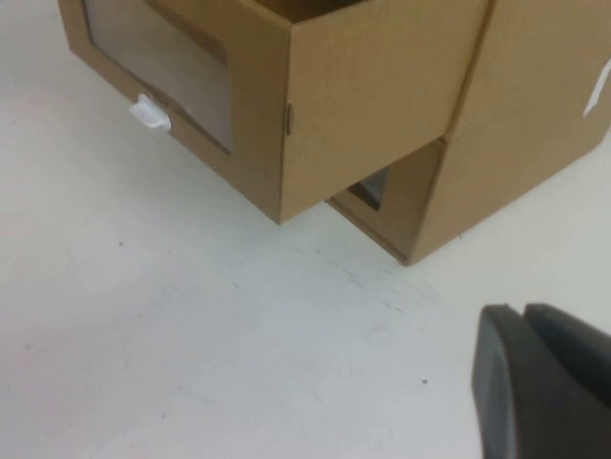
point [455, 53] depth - 0.376 m
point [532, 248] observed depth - 0.587 m
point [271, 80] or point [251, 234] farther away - Point [251, 234]
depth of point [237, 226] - 0.582 m
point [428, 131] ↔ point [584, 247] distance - 0.280 m
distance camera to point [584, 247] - 0.592 m
